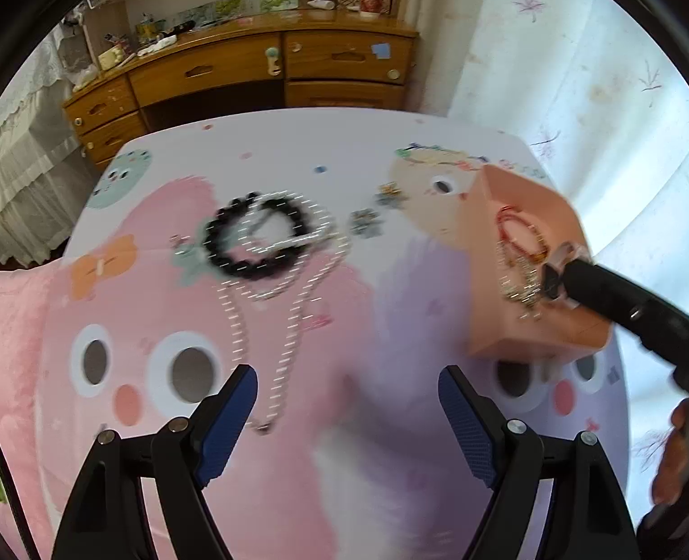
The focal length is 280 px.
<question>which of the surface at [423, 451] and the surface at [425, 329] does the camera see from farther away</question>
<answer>The surface at [425, 329].</answer>
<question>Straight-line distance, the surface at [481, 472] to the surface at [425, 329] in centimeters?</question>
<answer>13.9 centimetres.</answer>
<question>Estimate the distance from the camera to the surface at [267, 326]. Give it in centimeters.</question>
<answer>19.2 centimetres.</answer>
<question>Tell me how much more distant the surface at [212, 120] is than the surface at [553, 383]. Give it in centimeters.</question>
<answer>14.4 centimetres.</answer>
